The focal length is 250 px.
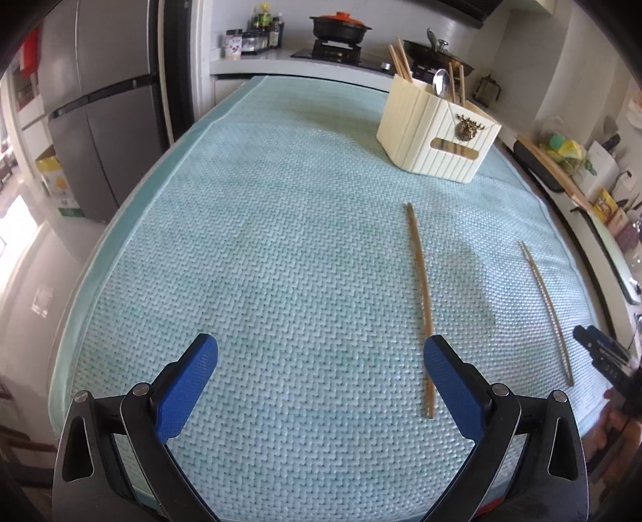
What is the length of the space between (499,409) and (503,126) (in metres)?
0.998

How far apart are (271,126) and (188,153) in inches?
5.61

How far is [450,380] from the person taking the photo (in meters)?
0.081

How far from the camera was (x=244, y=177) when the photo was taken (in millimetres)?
267

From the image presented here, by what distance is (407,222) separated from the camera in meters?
0.261

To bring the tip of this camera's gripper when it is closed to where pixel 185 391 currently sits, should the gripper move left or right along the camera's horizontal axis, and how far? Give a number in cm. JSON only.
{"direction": "left", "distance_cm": 4.9}

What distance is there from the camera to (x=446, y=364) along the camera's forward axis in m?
0.086

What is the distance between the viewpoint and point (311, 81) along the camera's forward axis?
57.5 centimetres

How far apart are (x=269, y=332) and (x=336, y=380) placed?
0.057 m

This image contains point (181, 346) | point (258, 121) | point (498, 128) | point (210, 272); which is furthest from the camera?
point (258, 121)

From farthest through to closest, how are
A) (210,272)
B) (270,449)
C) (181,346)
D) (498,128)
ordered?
(498,128), (210,272), (181,346), (270,449)

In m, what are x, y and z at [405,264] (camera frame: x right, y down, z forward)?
(0.081, -0.002, 0.224)

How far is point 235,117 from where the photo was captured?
370 mm

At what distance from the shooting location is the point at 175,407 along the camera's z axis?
0.212 feet

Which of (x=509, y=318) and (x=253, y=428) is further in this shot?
(x=509, y=318)

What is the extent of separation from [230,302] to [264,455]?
0.370ft

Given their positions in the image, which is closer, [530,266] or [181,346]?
[181,346]

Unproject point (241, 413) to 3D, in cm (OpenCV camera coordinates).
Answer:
(-4.9, 9.3, 13.2)

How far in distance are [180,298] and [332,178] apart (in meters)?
0.216

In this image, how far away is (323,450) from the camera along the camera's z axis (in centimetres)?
12.5

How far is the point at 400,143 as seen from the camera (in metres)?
0.310

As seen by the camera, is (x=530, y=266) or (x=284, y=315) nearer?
(x=284, y=315)

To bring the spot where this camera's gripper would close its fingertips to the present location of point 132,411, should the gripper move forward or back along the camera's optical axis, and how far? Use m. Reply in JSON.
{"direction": "back", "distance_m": 0.080}

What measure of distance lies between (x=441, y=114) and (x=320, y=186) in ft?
0.618

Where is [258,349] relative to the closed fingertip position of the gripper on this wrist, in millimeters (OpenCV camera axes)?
(-41, 22, 30)

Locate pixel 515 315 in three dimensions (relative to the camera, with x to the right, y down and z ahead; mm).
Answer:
(220, 56, 208)

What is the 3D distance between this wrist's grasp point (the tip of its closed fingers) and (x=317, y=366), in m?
0.044
